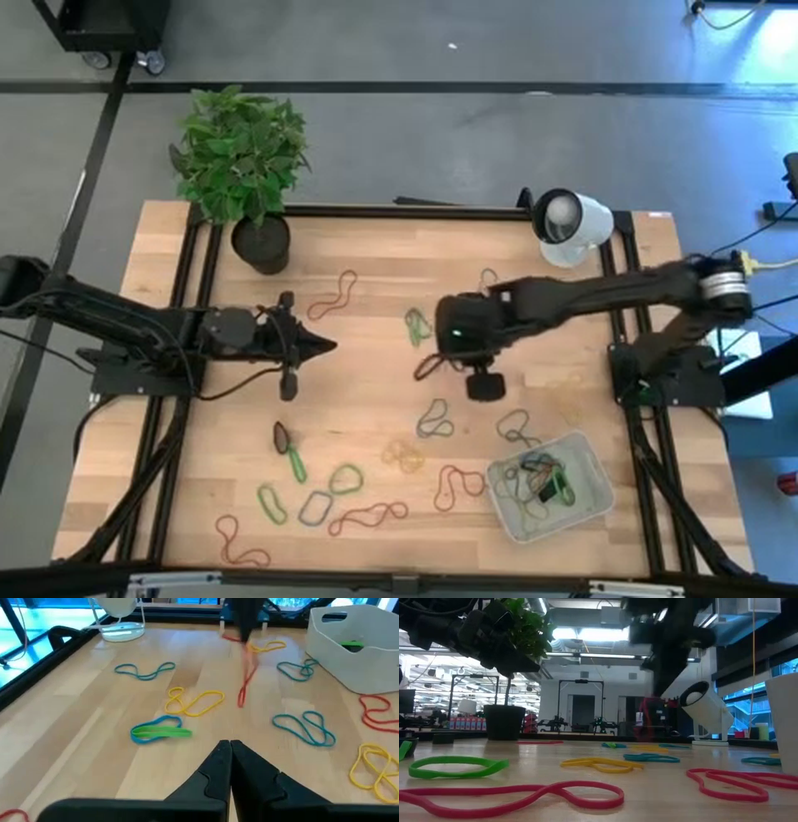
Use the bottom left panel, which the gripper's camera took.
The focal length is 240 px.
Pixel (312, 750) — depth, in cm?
It's roughly 29.3 centimeters from the lens.
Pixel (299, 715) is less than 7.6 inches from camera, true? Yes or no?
No
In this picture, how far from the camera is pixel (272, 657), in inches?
19.1 inches from the camera.
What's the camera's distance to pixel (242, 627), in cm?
Roughly 28.7 centimeters.
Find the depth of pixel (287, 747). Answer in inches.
About 11.7 inches from the camera.
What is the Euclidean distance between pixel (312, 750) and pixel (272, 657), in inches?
Close to 9.8 inches.
